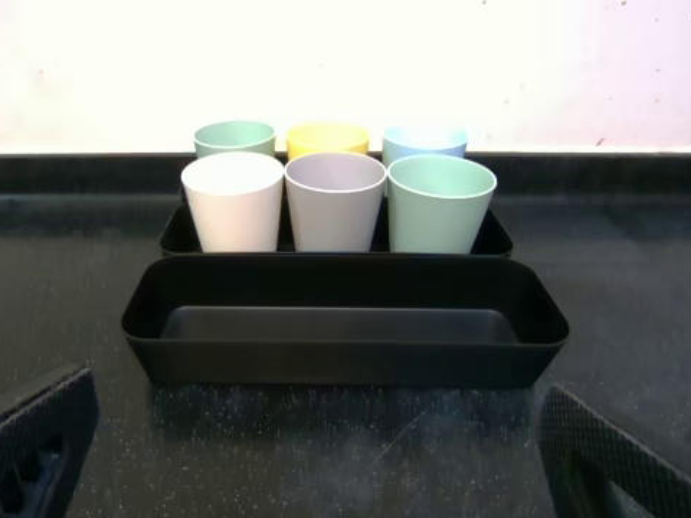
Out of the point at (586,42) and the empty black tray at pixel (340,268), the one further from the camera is the point at (586,42).
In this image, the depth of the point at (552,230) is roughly 45.4 cm.
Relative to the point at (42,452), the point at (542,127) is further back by 39.2 cm.
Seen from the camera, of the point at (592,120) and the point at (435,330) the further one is the point at (592,120).
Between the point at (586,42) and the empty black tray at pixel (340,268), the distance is 31.2 cm.
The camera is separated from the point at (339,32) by 41.9 cm.
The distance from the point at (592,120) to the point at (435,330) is 28.5 cm.
